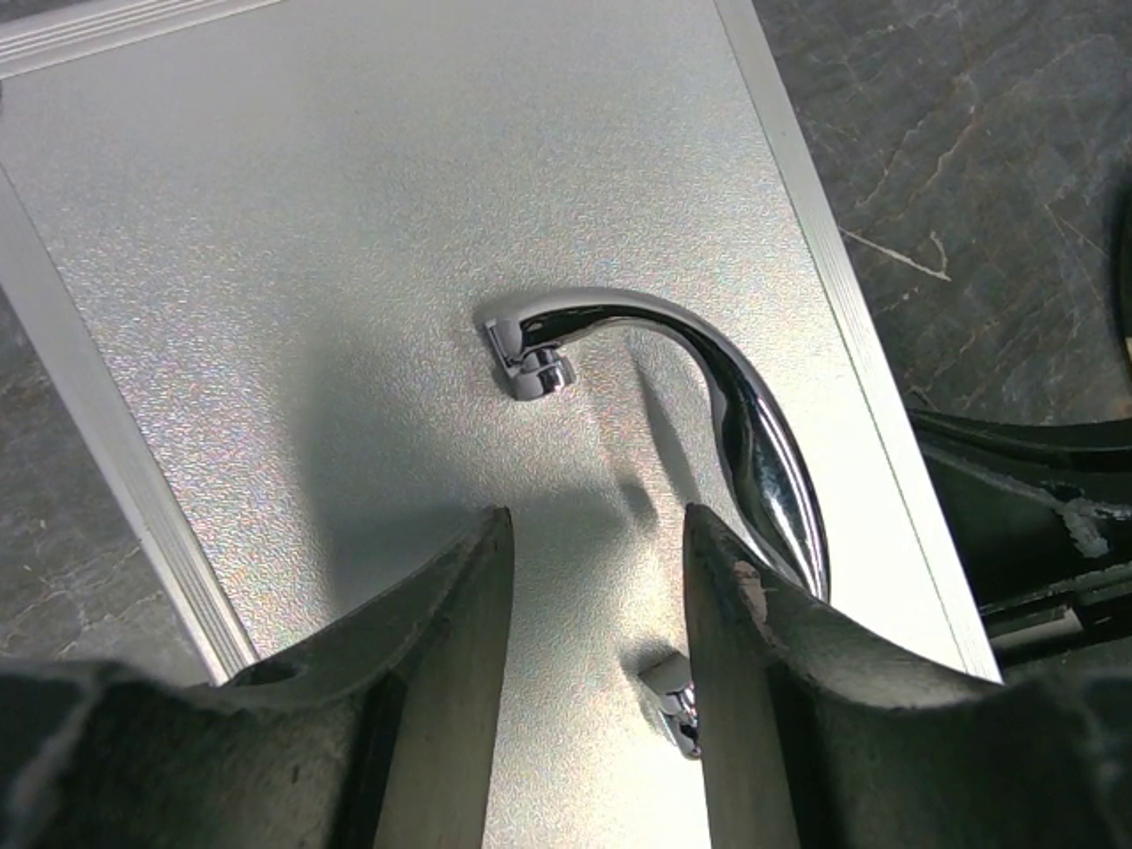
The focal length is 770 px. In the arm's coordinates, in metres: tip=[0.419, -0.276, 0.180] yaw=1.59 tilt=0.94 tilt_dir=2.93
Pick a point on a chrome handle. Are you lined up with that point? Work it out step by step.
Chrome handle: at (727, 398)
Spot straight below the gripper: (586, 519)
Gap right in the picture ≈ 0.024 m
Gap up in the picture ≈ 0.024 m
Picture right, in the arm's axes = (cos(yaw), sin(yaw)) = (cos(1.59), sin(1.59)) = (-0.019, 1.000)
Picture up, in the arm's axes = (-sin(yaw), cos(yaw)) = (-1.000, -0.019)
Move = gap right * picture right + gap up * picture up = 0.024 * (-0.019, 1.000) + 0.024 * (-1.000, -0.019) = (-0.024, 0.024) m
Goal = tip + move = (0.419, -0.276) + (-0.024, 0.024) = (0.395, -0.252) m
Length of the move = sqrt((-0.024)^2 + 0.024^2) = 0.034 m
Lined up (within 0.02 m)? 0.034 >= 0.02, so no
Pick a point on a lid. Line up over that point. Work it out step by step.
Lid: at (374, 266)
Spot straight below the gripper: (586, 519)
Gap right in the picture ≈ -0.041 m
Gap up in the picture ≈ 0.049 m
Picture right, in the arm's axes = (cos(yaw), sin(yaw)) = (cos(1.59), sin(1.59)) = (-0.019, 1.000)
Picture up, in the arm's axes = (-sin(yaw), cos(yaw)) = (-1.000, -0.019)
Move = gap right * picture right + gap up * picture up = -0.041 * (-0.019, 1.000) + 0.049 * (-1.000, -0.019) = (-0.048, -0.042) m
Goal = tip + move = (0.419, -0.276) + (-0.048, -0.042) = (0.371, -0.318) m
Length of the move = sqrt((-0.048)^2 + (-0.042)^2) = 0.064 m
Lined up before the move (within 0.02 m)? 0.064 >= 0.02, so no
